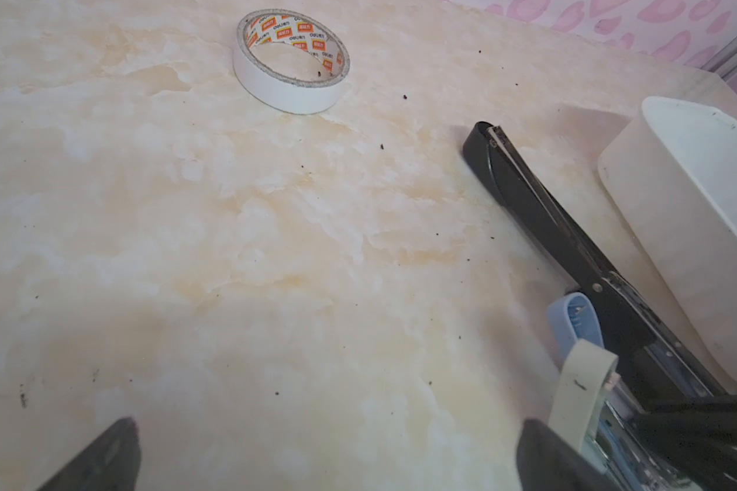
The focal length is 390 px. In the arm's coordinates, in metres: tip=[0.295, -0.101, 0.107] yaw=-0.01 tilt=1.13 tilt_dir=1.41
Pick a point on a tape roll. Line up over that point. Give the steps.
Tape roll: pixel (291, 62)
Spot straight below the gripper: (253, 484)
Error right in the picture ≈ 0.004 m
Error up in the picture ≈ 0.286 m
Picture right, in the arm's axes = (cos(yaw), sin(yaw)) = (cos(-0.01), sin(-0.01)) = (1.000, -0.010)
Picture up, in the arm's axes = (-sin(yaw), cos(yaw)) = (0.010, 1.000)
Move = error right × picture right + error up × picture up = 0.004 × (1.000, -0.010) + 0.286 × (0.010, 1.000) = (0.007, 0.286) m
Target = tip + move = (0.295, -0.101) + (0.007, 0.286) = (0.302, 0.185) m
Distance to move = √(0.007² + 0.286²) = 0.286 m
Lined up before moving (within 0.02 m)? 0.286 ≥ 0.02, so no
